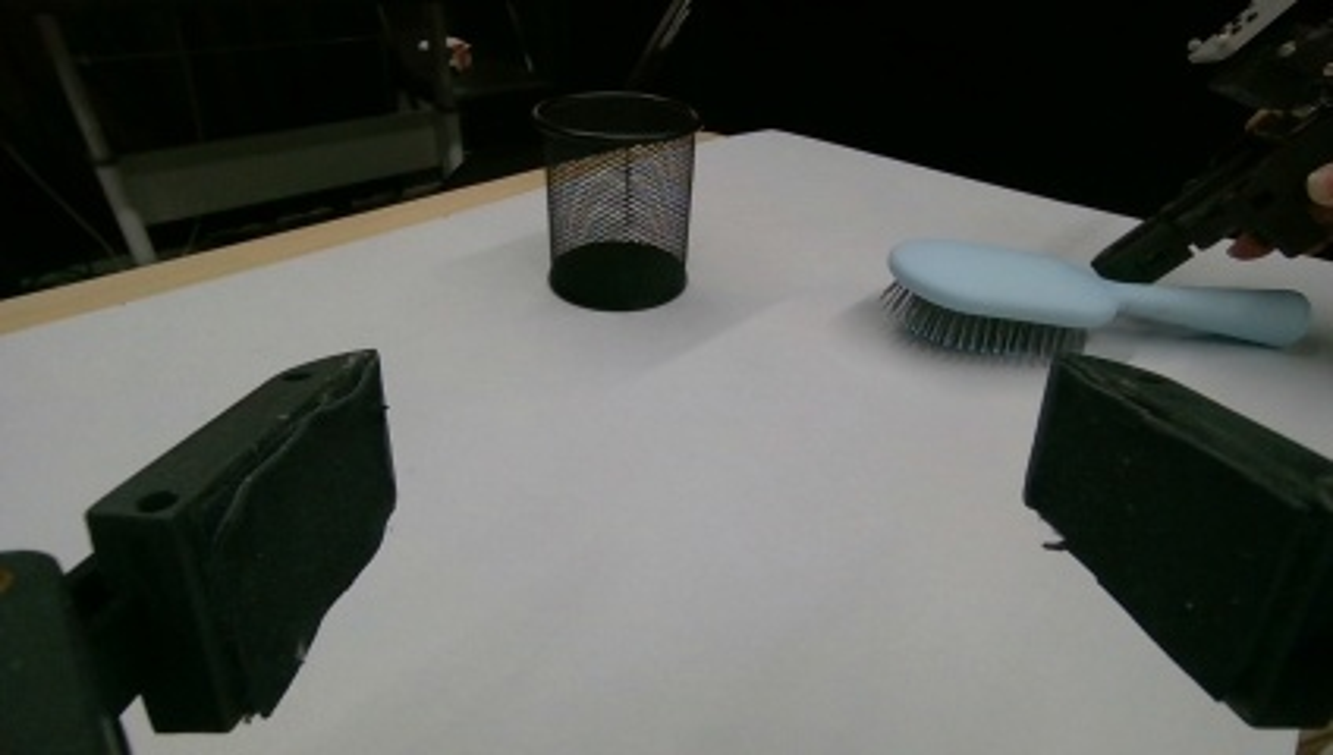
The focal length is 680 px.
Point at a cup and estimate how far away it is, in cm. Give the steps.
Location: (624, 275)
Edge pixels: (616, 92), (616, 309)
Span in the image = 309 - 92 = 217 px
Actual span ≈ 12.6 cm
Distance = focal length × actual span / span in the image = 680 × 12.6 / 217 = 39.5 cm
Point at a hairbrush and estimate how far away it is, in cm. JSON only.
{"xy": [982, 300], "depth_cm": 34.3}
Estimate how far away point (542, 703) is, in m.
0.194
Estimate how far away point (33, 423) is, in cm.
28.5
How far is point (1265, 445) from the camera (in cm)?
6.8
